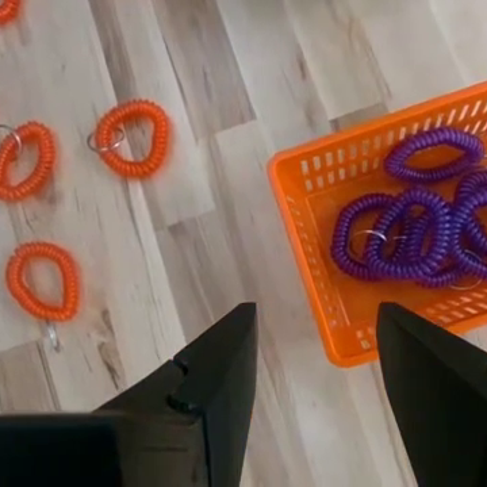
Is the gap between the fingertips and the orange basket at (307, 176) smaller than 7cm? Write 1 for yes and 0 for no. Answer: 0
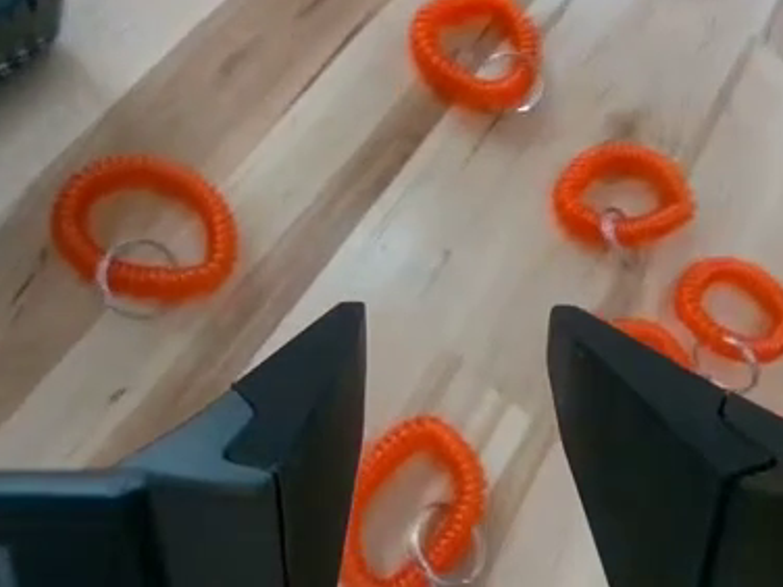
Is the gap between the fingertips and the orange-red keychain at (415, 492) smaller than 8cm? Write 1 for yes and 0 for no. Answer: 0
